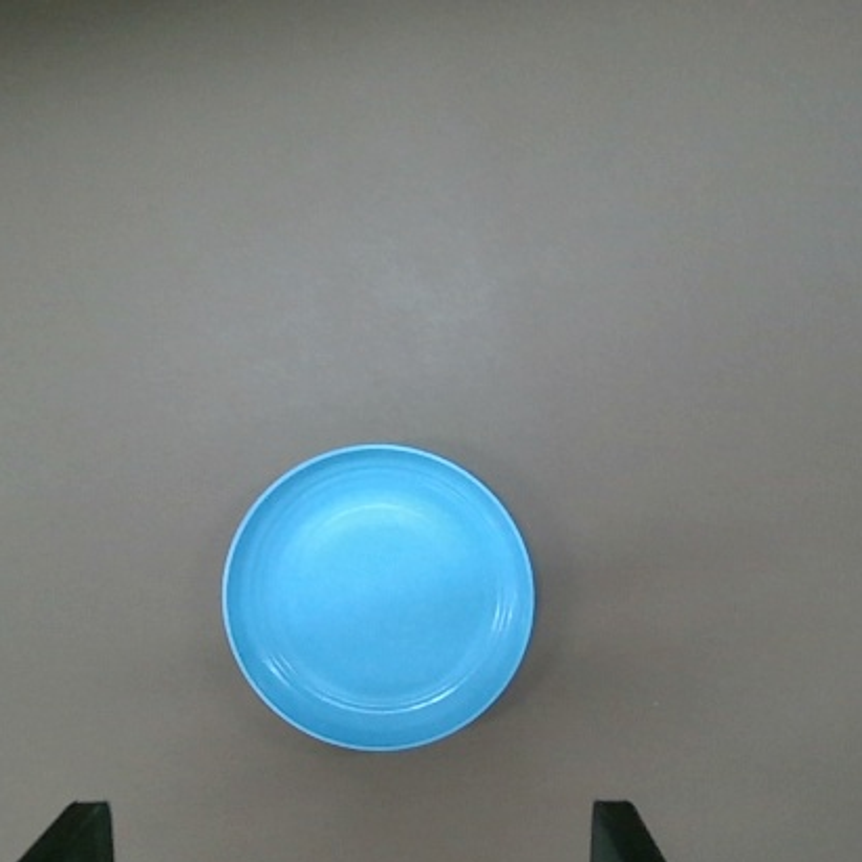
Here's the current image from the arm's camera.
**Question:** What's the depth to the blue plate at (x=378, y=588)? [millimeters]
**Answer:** 531

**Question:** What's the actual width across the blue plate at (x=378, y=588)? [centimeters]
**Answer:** 20

